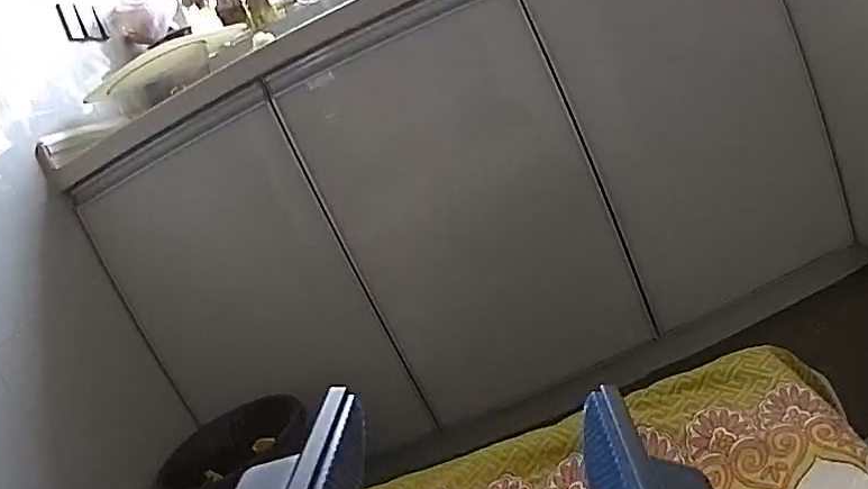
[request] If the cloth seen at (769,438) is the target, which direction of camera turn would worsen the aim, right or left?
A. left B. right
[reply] A
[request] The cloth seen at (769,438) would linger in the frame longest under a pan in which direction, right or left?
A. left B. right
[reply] B
